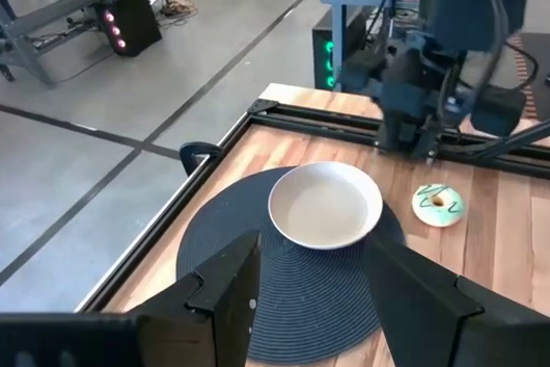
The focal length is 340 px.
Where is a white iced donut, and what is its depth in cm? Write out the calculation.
Position in the image: (437, 203)
Edges: (412, 205), (464, 205)
Size in pixels = 464 - 412 = 52 px
Actual size ≈ 8.4 cm
Depth = focal length * actual size / size in pixels = 340 * 8.4 / 52 = 54.9 cm
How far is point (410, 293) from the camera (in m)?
0.077
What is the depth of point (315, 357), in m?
0.449
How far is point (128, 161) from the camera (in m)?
2.129
